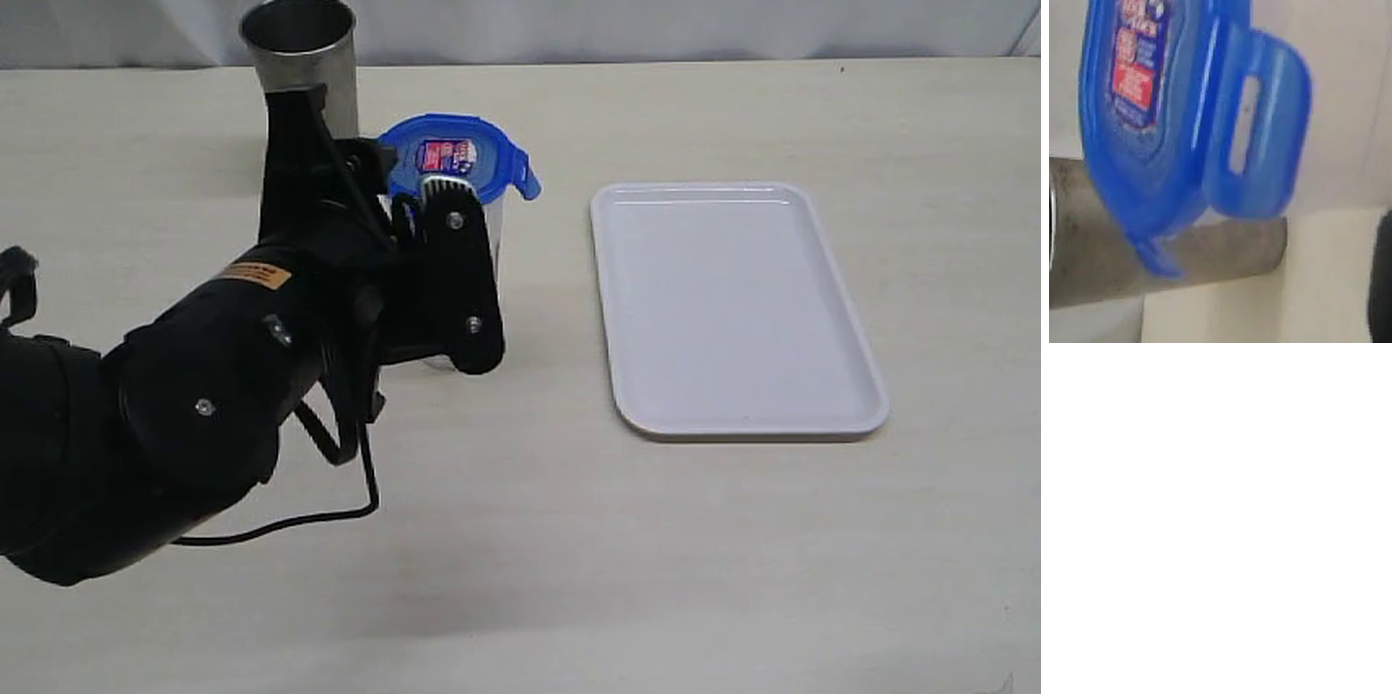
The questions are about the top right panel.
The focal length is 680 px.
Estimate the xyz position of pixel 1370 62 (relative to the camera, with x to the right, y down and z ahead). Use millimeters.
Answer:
(33, -24, 147)

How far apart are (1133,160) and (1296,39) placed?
1.92 inches

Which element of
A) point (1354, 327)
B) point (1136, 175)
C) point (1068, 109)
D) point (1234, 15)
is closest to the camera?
point (1234, 15)

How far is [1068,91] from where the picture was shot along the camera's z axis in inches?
21.27

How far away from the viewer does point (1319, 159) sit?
148 mm

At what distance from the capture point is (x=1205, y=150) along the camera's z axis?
13.2 centimetres

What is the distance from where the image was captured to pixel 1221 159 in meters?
0.131

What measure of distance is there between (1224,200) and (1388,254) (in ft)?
0.115

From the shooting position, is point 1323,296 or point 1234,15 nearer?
point 1234,15

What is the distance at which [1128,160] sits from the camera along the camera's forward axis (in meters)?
0.161

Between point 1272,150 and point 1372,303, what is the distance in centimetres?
3.2

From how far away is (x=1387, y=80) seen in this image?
0.150 metres

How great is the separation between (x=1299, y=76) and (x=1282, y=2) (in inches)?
0.70

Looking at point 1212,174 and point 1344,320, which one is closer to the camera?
point 1212,174

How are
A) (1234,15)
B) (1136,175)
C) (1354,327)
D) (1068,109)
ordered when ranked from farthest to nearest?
(1068,109)
(1354,327)
(1136,175)
(1234,15)

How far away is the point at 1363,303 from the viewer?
0.356 metres

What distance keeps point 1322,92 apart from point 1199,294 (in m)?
0.408

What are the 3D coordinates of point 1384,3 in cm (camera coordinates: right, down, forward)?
(3.7, -3.7, 14.9)

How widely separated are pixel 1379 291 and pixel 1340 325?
0.877 ft

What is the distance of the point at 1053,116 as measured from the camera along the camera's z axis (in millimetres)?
540

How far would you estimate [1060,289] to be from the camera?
13.33 inches

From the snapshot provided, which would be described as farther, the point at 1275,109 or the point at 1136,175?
the point at 1136,175

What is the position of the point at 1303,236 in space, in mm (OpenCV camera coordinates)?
(49, 38, 406)
